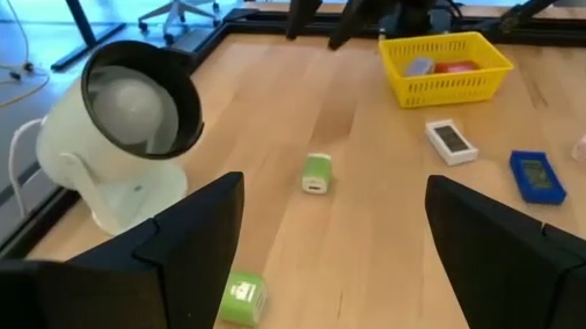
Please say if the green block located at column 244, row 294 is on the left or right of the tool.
I'm going with left.
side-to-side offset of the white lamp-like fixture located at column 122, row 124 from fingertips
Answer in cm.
Best guess: 16.1cm left.
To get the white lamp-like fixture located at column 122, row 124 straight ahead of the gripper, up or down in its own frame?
You'd move down.
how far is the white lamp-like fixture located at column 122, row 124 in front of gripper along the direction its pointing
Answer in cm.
20.1cm in the pointing direction.
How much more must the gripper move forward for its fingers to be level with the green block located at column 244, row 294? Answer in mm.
Something like 131mm.
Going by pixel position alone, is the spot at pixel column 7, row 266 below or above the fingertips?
The spot at pixel column 7, row 266 appears below the fingertips in the photo.
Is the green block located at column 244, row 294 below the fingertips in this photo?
Yes.
